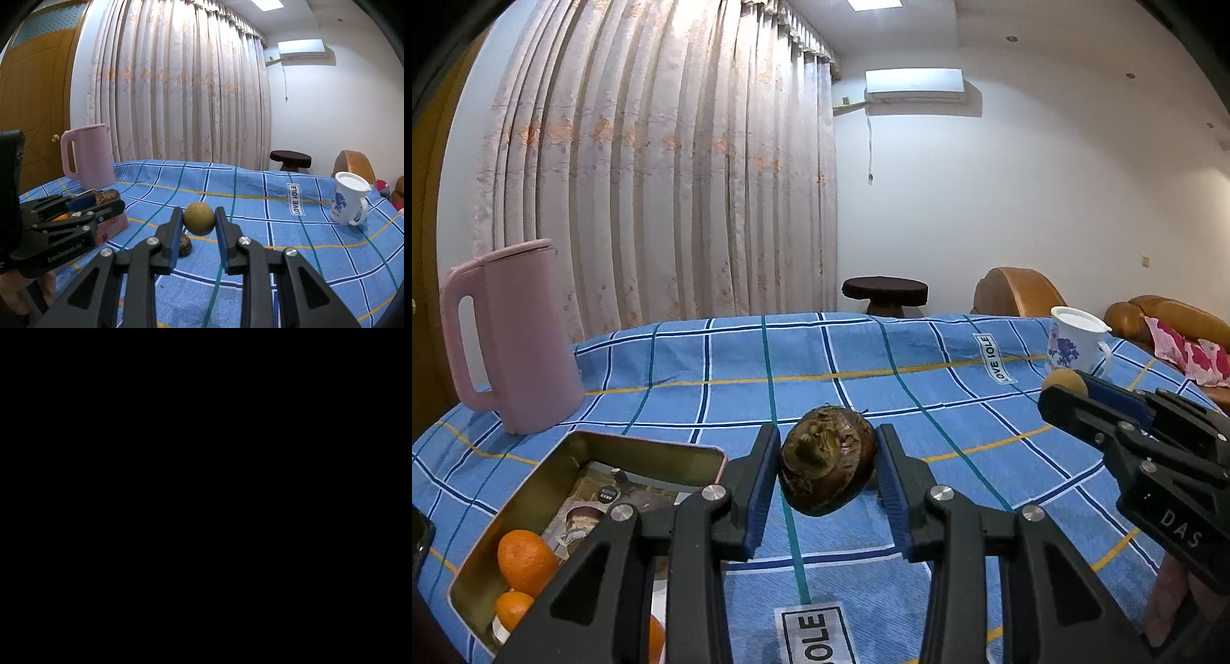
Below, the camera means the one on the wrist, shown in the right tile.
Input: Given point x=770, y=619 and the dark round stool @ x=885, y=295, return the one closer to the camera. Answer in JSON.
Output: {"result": "point x=770, y=619"}
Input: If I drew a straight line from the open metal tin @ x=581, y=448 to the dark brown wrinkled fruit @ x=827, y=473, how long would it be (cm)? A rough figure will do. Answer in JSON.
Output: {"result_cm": 23}
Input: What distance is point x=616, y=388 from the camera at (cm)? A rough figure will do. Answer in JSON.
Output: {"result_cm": 35}
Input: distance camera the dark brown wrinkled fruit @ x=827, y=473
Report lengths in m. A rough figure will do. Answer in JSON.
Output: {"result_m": 0.10}
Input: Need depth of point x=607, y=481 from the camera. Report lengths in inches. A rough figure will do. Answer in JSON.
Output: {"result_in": 8}
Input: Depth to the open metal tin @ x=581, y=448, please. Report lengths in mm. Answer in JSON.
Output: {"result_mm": 196}
